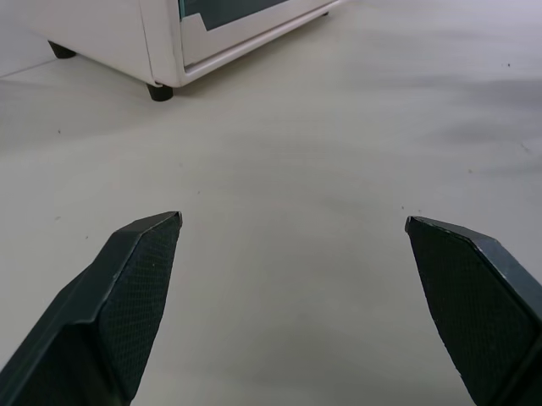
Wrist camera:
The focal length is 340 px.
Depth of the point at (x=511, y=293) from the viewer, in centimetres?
Somewhere near 6.1 cm.
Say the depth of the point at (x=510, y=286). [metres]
The camera is 0.062 m from the point at (x=510, y=286).
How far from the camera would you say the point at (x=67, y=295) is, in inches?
Close to 2.4 in.
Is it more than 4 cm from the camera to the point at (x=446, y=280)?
yes
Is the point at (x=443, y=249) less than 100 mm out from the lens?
yes
